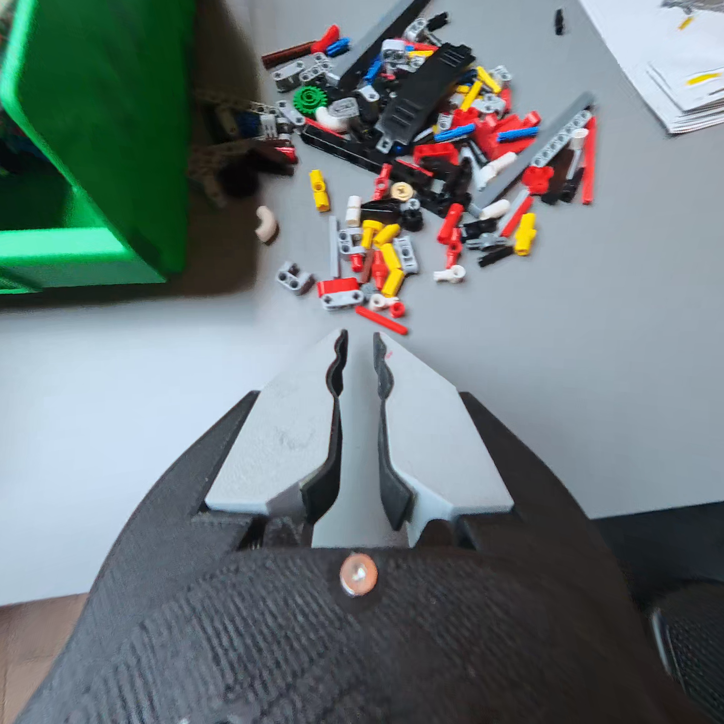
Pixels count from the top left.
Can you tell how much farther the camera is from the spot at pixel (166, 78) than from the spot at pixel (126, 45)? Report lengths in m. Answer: 0.03
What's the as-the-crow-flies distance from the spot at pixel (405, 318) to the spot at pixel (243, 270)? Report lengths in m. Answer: 0.10
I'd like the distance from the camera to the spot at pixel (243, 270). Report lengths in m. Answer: 0.18
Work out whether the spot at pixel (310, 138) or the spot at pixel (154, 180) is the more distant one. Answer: spot at pixel (310, 138)
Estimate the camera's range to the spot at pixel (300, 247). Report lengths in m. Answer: 0.18
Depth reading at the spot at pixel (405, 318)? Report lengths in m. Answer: 0.18
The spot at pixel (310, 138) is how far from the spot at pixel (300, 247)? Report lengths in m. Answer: 0.07
